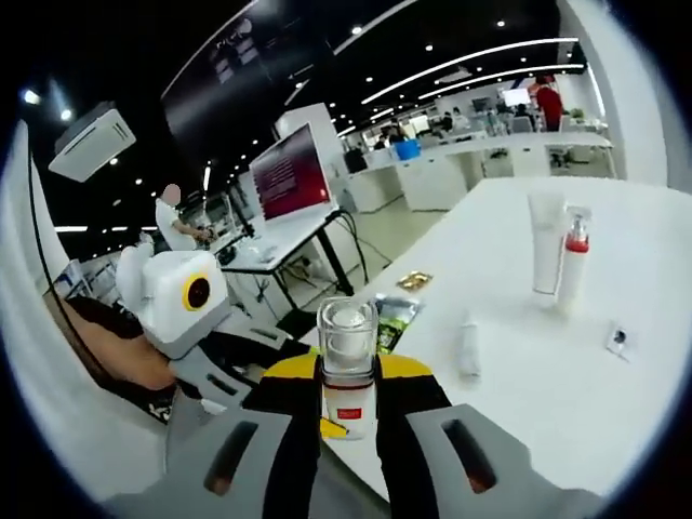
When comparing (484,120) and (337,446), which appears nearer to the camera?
(337,446)

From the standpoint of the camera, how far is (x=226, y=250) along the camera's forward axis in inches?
24.63

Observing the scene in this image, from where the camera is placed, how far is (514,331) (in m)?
0.261

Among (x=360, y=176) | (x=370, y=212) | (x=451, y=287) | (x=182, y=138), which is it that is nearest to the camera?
(x=451, y=287)

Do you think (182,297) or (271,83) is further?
(271,83)

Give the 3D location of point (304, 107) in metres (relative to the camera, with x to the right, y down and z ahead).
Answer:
(-0.912, -3.100, 4.017)

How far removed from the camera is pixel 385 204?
3.900 m

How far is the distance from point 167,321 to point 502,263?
20.92 inches

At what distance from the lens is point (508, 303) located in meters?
0.310

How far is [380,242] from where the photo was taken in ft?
8.673

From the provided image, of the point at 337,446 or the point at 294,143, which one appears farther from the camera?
the point at 294,143

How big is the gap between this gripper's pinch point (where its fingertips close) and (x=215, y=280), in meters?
0.117

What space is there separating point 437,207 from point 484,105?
3.616 metres

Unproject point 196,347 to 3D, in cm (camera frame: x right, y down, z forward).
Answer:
(-11.5, 7.0, 13.5)

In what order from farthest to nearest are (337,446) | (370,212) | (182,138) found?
(370,212), (182,138), (337,446)

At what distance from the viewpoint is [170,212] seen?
5.597ft

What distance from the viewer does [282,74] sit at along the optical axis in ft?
1.337

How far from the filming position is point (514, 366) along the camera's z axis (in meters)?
0.216

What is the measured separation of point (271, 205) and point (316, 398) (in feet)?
2.386

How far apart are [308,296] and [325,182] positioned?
164.3 centimetres

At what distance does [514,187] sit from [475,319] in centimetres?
71.3

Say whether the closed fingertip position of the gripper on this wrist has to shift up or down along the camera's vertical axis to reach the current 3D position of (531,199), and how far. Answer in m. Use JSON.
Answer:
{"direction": "up", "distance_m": 0.128}

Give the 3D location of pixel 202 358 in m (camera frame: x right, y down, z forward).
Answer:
(-0.106, 0.076, 0.131)

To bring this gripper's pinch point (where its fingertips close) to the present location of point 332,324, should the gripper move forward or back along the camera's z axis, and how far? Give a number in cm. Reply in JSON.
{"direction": "back", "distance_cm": 2.7}

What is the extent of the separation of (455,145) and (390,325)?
10.919 feet

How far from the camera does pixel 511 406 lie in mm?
171

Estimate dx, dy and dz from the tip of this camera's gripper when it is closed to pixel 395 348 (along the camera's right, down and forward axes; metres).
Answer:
(0.065, 0.096, 0.215)
